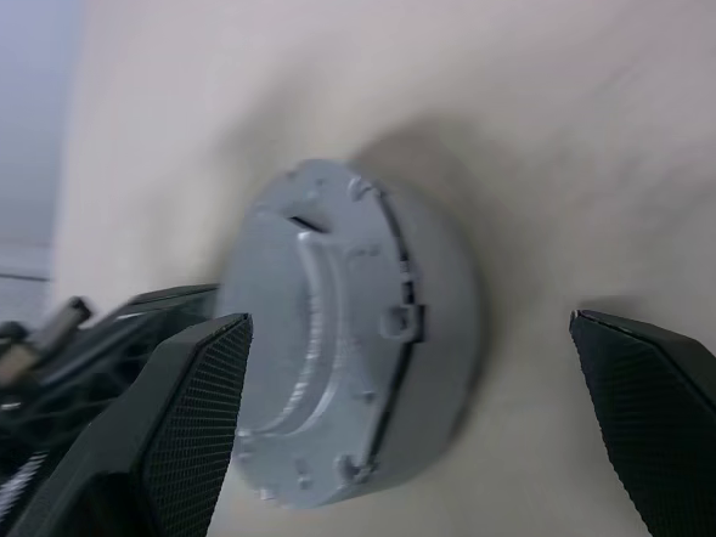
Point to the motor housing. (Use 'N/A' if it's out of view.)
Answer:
[440, 335]
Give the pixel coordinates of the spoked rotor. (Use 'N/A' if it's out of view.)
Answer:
N/A
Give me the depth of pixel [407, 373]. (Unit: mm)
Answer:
It's about 99 mm away.
